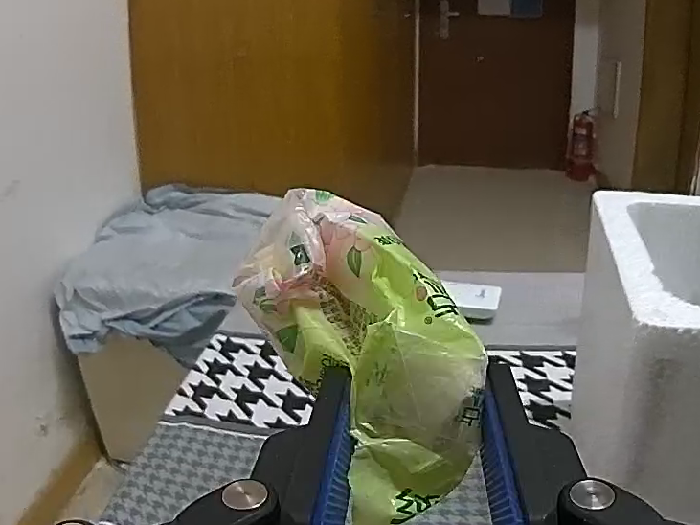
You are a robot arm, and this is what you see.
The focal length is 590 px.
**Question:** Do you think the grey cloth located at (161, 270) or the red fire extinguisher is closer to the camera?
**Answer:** the grey cloth

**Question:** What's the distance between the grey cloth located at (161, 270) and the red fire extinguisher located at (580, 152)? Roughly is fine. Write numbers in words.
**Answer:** three thousand one hundred thirty-three millimetres

